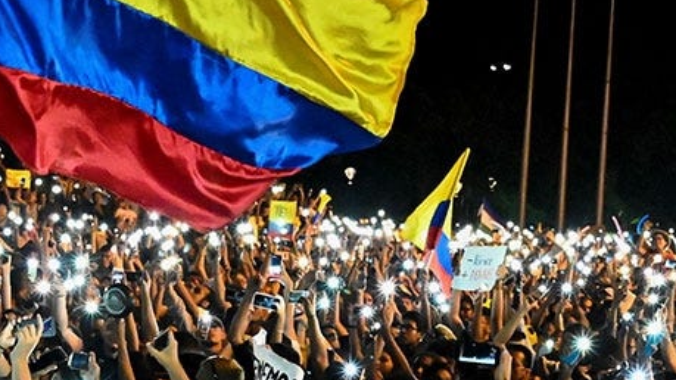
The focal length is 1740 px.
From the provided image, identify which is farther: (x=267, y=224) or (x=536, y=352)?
(x=267, y=224)

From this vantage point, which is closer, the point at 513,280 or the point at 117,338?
the point at 117,338

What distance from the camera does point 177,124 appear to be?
664cm

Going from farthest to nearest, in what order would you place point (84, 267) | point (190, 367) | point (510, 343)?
1. point (84, 267)
2. point (510, 343)
3. point (190, 367)

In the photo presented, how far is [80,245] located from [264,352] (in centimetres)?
1016

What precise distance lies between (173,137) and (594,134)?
137ft

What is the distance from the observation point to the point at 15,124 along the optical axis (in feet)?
20.0

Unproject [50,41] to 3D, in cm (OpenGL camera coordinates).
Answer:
(-103, 53, -623)

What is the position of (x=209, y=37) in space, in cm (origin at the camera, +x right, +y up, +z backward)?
(-48, 57, -654)

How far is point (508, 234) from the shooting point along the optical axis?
26686mm

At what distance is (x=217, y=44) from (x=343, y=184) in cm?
4245

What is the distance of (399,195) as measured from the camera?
47599 millimetres

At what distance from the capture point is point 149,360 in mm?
9561

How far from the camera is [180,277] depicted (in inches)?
597

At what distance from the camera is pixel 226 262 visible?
18.9 meters

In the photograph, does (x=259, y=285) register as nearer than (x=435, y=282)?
Yes

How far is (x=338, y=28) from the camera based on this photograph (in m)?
6.74

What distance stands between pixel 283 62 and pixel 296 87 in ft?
0.42

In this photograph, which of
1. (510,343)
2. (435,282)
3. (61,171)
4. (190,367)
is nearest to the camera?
(61,171)

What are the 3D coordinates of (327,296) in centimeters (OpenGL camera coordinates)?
(-9, -91, -1481)

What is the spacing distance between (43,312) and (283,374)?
3.19 meters

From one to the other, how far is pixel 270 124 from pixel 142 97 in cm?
55

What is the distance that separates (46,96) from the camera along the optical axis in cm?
621
